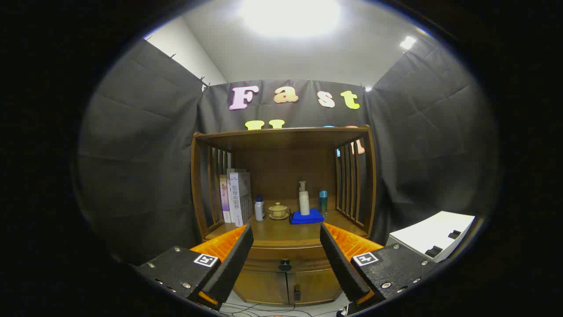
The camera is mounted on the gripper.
Is it the surface at x=225, y=87 or the surface at x=327, y=184 that's farther from the camera? Answer in a sentence.
Answer: The surface at x=225, y=87 is the farther one.
Locate a small bottle and estimate the distance from the camera (mm). Not visible? Then just say "null".
Answer: x=260, y=208, 575 millimetres
Is the teal bottle out past 480 millimetres from the camera? (yes/no)
Not visible? Then just say "null".
Answer: Yes
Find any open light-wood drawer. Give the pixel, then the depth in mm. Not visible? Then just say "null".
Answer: null
